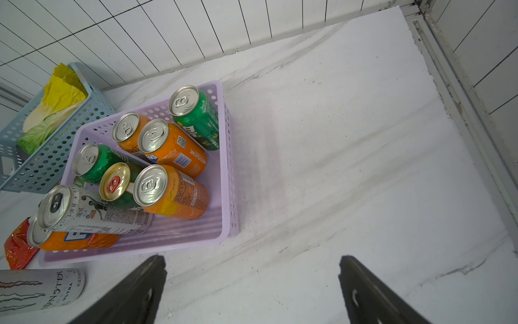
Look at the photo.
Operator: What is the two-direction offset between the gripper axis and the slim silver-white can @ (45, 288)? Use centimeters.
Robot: Go 33.6 cm to the left and 21.5 cm down.
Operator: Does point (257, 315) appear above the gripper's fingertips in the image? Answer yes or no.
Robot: No.
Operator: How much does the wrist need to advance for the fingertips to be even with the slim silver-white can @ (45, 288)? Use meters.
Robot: I'd say 0.112 m.
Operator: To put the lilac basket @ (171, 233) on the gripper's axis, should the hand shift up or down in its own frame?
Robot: In the gripper's own frame, the vertical direction toward the lilac basket @ (171, 233) is down.
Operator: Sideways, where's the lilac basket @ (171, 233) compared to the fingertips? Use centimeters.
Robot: About 15.2 cm to the left, I think.
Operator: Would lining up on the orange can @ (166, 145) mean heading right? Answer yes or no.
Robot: No
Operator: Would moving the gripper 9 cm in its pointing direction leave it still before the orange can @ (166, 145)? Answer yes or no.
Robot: Yes
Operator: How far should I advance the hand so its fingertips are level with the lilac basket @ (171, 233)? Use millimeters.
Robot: Roughly 184 mm ahead of the tips.
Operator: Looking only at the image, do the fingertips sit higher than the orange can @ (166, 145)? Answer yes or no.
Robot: No.
